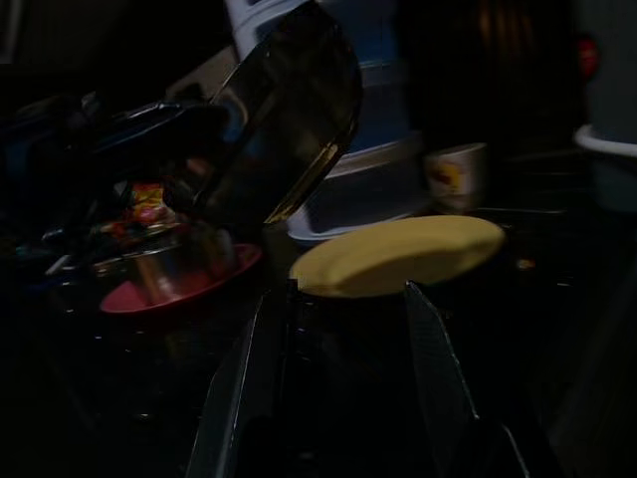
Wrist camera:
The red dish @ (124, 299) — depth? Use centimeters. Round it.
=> Approximately 51 cm.
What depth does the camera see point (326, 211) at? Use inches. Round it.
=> Maybe 22 in.
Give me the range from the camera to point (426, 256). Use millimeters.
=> Looks like 415 mm.
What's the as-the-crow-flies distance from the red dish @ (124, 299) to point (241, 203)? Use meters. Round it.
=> Approximately 0.37 m.
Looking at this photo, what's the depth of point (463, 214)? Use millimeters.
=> Estimated at 525 mm.
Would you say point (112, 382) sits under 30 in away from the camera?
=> yep
